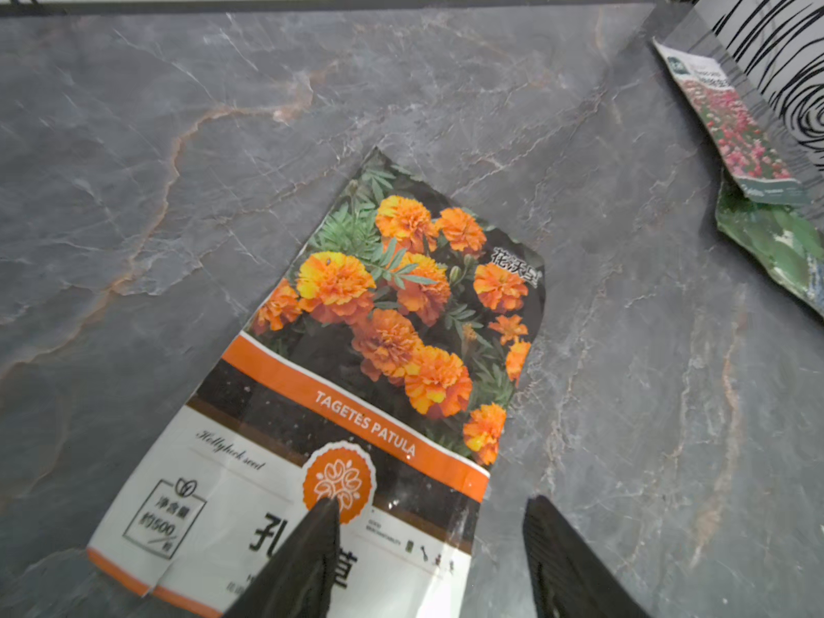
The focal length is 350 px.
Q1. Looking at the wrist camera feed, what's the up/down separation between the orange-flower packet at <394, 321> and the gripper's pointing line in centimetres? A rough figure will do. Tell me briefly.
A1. Approximately 2 cm up.

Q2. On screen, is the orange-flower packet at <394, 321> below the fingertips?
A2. No.

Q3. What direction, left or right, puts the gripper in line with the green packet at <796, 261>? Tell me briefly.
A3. Hmm, right.

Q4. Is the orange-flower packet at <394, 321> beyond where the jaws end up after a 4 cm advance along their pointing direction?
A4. yes

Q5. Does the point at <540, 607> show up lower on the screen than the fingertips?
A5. Yes.

